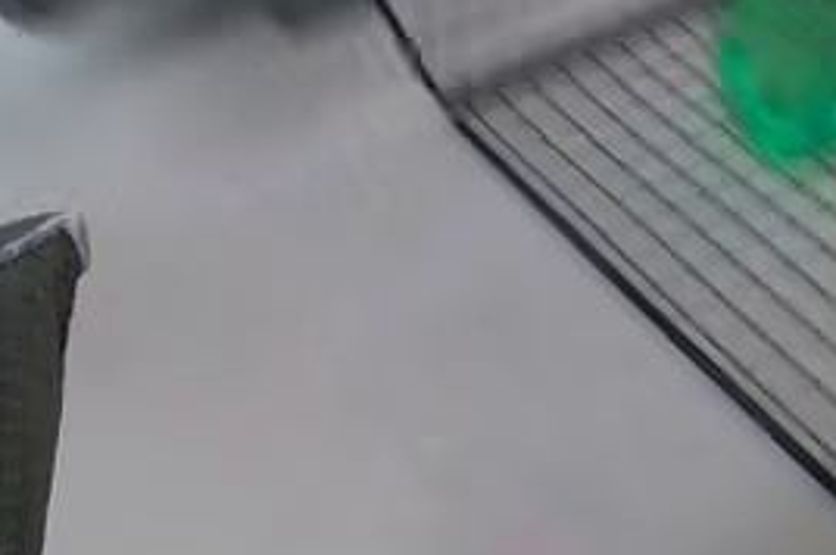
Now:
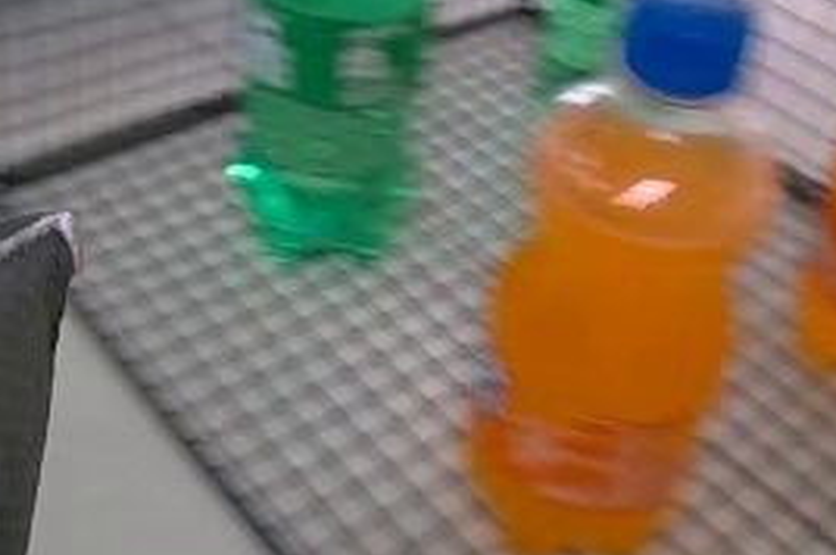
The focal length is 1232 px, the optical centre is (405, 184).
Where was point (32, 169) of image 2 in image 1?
[491, 80]
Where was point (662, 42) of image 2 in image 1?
out of view
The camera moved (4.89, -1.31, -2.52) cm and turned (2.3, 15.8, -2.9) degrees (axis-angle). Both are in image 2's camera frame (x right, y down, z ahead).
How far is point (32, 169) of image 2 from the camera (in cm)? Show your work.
Same point in image 1: (491, 80)
Lens distortion: small
Corrected for the turn = (491, 80) rotated by (-2.3, -15.8, 2.9) degrees = (152, 124)
Disparity in x = 152 − 32 = 120 px
Pixels from centre = 152 − 405 = -253 px
Depth = (focal length × move right − pixels from centre × move ahead) ÷ disparity = (1232 × 4.89 − (-253) × (-2.52)) ÷ 120 = (6024.48 − 637.56) ÷ 120 = 5386.92 ÷ 120 = 44.9 cm
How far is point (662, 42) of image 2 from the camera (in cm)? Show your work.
Same point in image 1: out of view, so can't triangulate
Estimated depth ≈ 26.6 cm
